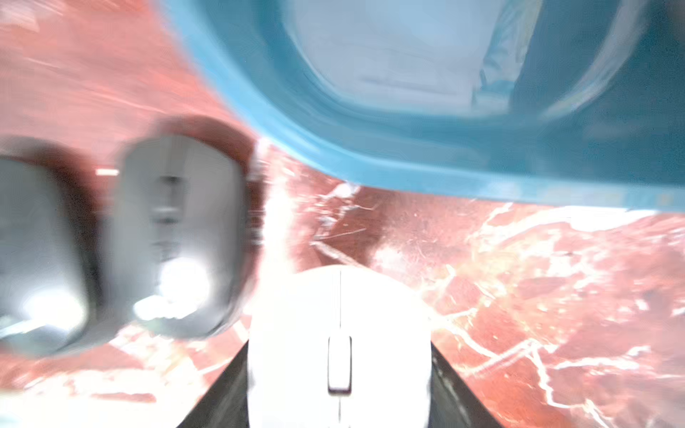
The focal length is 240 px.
Q1. In the actual world, point (219, 57) is how far from the white mouse at pixel (339, 345)?
A1. 70 millimeters

Q2. Based on this photo, what's the distance between point (384, 67) and point (356, 96)?
A2. 15 millimeters

Q3. How far is point (356, 96) from where the picture was taken?
A3. 105 millimeters

Q4. From the camera, how far is the white mouse at pixel (339, 345)?
A4. 68 millimeters

Q5. How far does the camera sit from point (458, 351)?
A5. 159 millimeters

